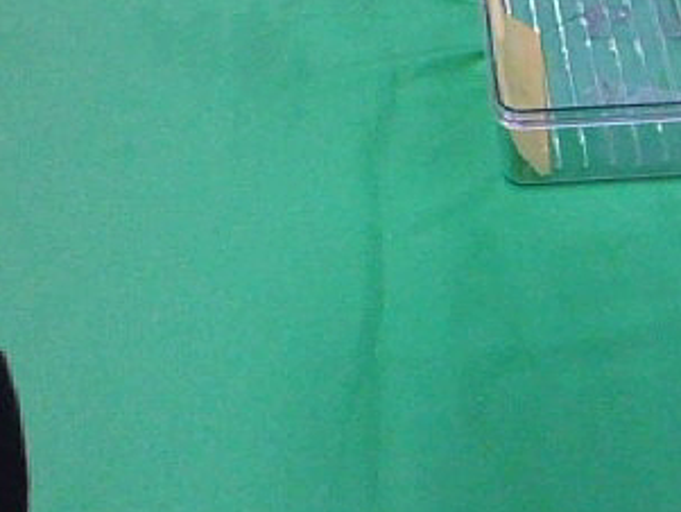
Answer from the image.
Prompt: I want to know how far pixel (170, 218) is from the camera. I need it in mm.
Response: Somewhere near 446 millimetres.

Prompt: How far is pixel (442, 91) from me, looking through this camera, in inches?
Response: Looks like 18.5 inches.

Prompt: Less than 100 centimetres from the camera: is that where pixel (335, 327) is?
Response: Yes.

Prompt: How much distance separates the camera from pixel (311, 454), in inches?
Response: About 15.2 inches from the camera.

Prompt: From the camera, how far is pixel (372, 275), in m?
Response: 0.423 metres from the camera.

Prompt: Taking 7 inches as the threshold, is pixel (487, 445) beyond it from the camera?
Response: Yes.

